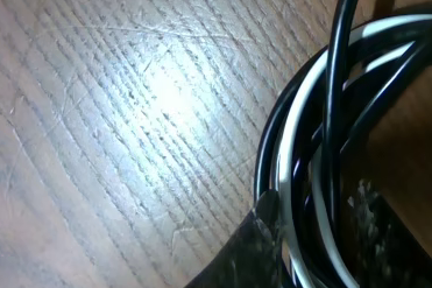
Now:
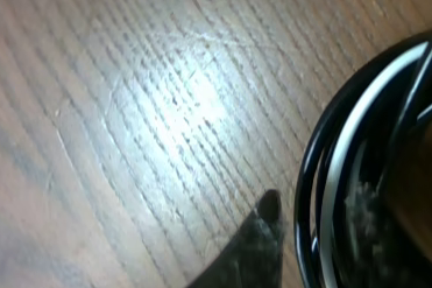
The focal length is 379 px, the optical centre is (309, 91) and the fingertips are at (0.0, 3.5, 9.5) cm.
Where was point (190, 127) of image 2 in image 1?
[149, 120]
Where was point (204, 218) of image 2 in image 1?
[168, 210]
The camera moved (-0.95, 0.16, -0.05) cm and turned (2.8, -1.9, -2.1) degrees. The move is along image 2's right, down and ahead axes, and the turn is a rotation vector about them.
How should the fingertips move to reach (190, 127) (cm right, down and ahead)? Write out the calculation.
In image 1: (149, 120)
Lens distortion: small
Without the rotation = (149, 120) rotated by (-2.8, 1.9, 2.1) degrees = (162, 133)
Disparity in x = 162 - 190 = -28 px
Pixels from centre = 162 - 309 = -147 px
Depth = (focal length × move right - pixels from centre × move ahead) / disparity = (379 × (-0.95) - (-147) × (-0.05)) / (-28) = (-360.05 - 7.35) / (-28) = -367.4 / (-28) = 13.1 cm
Right of the camera = (x - centre x) × depth / focal length = (190 - 309) × 13.1 / 379 = -4.1 cm
Down from the camera = (y - centre y) × depth / focal length = (127 - 91) × 13.1 / 379 = 1.2 cm
Offset = (right, down, depth) - fingertips = (-4.1, 1.2, 13.1) - (0.0, 3.5, 9.5) = (-4.1, -2.3, 3.6) cm
Would closing now pinch that exact spot? no
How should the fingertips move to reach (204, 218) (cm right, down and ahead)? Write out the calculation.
In image 1: (168, 210)
Lens distortion: small
Without the rotation = (168, 210) rotated by (-2.8, 1.9, 2.1) degrees = (175, 224)
Disparity in x = 175 - 204 = -29 px
Pixels from centre = 175 - 309 = -134 px
Depth = (focal length × move right - pixels from centre × move ahead) / disparity = (379 × (-0.95) - (-134) × (-0.05)) / (-29) = (-360.05 - 6.7) / (-29) = -366.75 / (-29) = 12.6 cm
Right of the camera = (x - centre x) × depth / focal length = (204 - 309) × 12.6 / 379 = -3.5 cm
Down from the camera = (y - centre y) × depth / focal length = (218 - 91) × 12.6 / 379 = 4.2 cm
Offset = (right, down, depth) - fingertips = (-3.5, 4.2, 12.6) - (0.0, 3.5, 9.5) = (-3.5, 0.7, 3.1) cm
Would closing now pinch that exact spot? no
